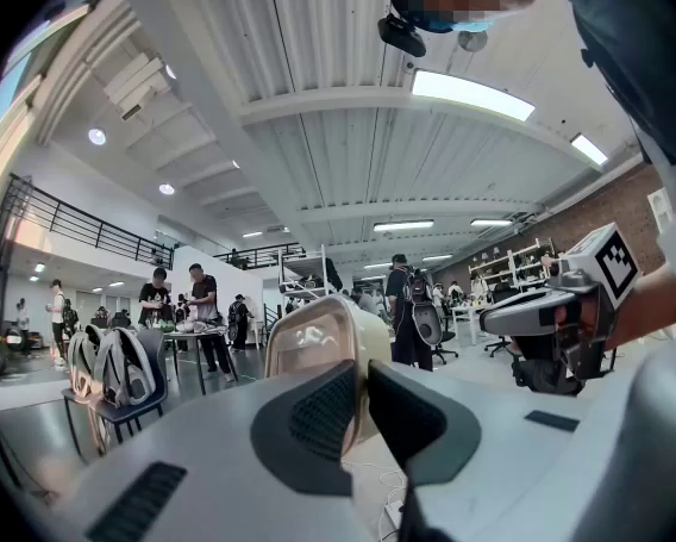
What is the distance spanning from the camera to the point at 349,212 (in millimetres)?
2992

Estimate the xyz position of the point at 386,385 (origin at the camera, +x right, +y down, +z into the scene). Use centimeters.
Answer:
(2.4, 6.1, 8.2)

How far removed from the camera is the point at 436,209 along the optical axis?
9.486 feet

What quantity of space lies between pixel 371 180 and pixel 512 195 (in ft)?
10.000

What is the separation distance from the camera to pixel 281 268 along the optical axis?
7.393 feet

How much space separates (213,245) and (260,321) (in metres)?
3.931

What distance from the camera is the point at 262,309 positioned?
16.396ft

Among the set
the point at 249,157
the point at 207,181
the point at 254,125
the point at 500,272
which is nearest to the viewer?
the point at 254,125

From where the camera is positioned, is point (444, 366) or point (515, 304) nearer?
point (515, 304)

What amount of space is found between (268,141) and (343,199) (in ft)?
4.879

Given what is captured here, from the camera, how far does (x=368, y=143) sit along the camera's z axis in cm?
176.1

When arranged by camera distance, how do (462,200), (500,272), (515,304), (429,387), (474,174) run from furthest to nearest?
(500,272)
(462,200)
(474,174)
(515,304)
(429,387)

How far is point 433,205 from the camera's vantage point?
2.894 metres

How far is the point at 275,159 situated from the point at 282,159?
9.1 cm

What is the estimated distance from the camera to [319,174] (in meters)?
2.220

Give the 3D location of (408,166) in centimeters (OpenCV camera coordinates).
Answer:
(92.7, -143.0, 211.2)

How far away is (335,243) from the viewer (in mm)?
4425

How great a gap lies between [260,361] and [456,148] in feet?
15.200

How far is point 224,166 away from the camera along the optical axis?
4228mm

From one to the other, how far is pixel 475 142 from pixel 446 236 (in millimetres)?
2809

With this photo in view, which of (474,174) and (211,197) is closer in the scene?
(474,174)

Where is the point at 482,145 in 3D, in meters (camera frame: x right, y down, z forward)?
(1.794, -1.632, 1.589)

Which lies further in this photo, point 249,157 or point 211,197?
point 211,197
